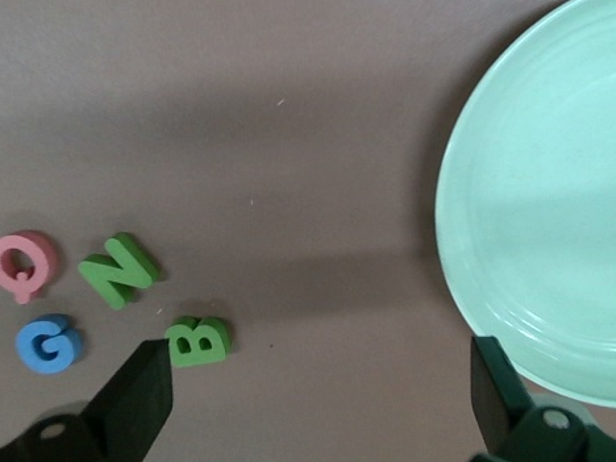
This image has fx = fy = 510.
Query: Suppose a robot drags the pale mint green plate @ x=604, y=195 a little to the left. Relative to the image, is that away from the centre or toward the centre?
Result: toward the centre
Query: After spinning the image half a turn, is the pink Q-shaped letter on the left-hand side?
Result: no
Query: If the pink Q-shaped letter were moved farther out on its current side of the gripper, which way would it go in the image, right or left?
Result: left
